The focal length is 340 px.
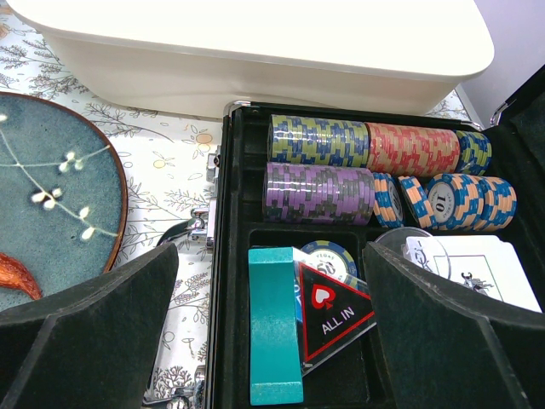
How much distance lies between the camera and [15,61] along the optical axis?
0.948 feet

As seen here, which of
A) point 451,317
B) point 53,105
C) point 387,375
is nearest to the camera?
point 451,317

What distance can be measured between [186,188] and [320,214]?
101 millimetres

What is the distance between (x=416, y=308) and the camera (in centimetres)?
9.4

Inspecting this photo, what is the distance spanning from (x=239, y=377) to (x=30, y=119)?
22.2 cm

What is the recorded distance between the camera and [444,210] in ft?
0.737

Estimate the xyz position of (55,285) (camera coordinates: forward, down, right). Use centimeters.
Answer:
(18.1, 4.2, -11.8)

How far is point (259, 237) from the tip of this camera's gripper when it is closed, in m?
0.056

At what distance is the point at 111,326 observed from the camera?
0.090m

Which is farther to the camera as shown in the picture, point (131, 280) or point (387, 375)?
point (387, 375)

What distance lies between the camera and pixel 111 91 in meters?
0.252

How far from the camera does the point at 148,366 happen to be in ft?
0.380

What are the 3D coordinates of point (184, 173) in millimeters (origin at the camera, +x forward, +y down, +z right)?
(249, -26, -66)

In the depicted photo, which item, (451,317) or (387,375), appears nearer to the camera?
(451,317)

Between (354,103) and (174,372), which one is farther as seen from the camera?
(354,103)

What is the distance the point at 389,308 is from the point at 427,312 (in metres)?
0.029

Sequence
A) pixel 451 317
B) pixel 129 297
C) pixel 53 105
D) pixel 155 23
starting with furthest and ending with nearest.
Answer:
pixel 53 105 → pixel 155 23 → pixel 129 297 → pixel 451 317

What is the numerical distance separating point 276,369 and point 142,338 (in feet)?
0.246

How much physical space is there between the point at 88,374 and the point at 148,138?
21.3 centimetres

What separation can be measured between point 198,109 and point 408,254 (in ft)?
0.615

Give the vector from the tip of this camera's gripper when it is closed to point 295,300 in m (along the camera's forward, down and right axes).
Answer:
(0.041, 0.033, 0.015)

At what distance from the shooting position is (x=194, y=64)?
21.9 centimetres

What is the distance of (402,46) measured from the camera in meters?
0.232

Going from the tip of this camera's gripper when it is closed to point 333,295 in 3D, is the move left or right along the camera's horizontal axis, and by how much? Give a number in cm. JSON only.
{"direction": "right", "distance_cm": 3.6}

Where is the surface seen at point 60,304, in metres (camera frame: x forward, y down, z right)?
(0.080, 0.023, -0.052)

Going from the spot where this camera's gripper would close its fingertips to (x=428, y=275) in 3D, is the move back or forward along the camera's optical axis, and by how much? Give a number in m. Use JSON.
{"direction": "back", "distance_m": 0.047}

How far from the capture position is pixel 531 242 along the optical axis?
8.40 inches
